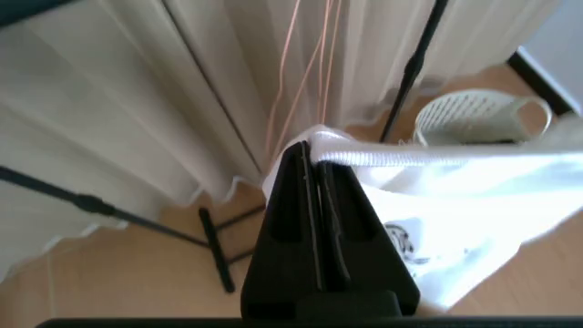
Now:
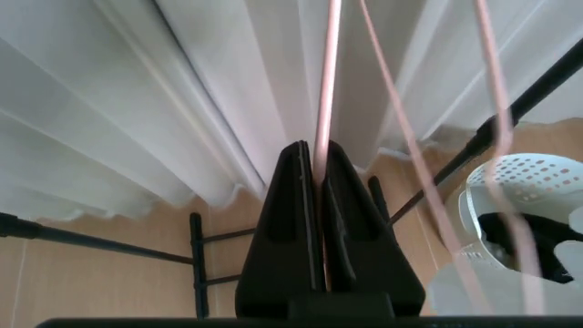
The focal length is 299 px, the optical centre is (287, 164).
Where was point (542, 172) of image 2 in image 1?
[470, 106]
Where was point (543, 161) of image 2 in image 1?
[468, 96]
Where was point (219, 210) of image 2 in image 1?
[223, 201]
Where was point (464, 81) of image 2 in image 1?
[394, 46]
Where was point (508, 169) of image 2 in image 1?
[446, 110]
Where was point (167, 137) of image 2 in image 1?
[177, 133]
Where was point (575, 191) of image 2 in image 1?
[496, 115]
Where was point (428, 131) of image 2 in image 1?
[380, 95]
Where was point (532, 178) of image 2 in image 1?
[465, 112]
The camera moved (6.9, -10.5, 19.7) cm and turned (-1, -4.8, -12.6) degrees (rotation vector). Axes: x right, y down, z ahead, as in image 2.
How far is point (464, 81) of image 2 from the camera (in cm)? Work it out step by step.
In image 1: (394, 46)
Lens distortion: small
Corrected for the turn = (394, 46) rotated by (1, 4.8, 12.6) degrees = (449, 66)
Parallax in x = 449 − 464 = -15 px
Pixels from centre = 449 − 287 = 162 px
Depth = (focal length × move right − pixels from centre × move ahead) / parallax = (299 × 6.9 − 162 × 19.7) / (-15) = (2063.1 − 3191.4) / (-15) = -1128.3 / (-15) = 75.2 cm
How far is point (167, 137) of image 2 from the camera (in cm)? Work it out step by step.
In image 1: (177, 133)
Lens distortion: small
Corrected for the turn = (177, 133) rotated by (1, 4.8, 12.6) degrees = (214, 109)
Parallax in x = 214 − 167 = 47 px
Pixels from centre = 214 − 287 = -73 px
Depth = (focal length × move right − pixels from centre × move ahead) / parallax = (299 × 6.9 − (-73) × 19.7) / 47 = (2063.1 − (-1438.1)) / 47 = 3501.2 / 47 = 74.5 cm
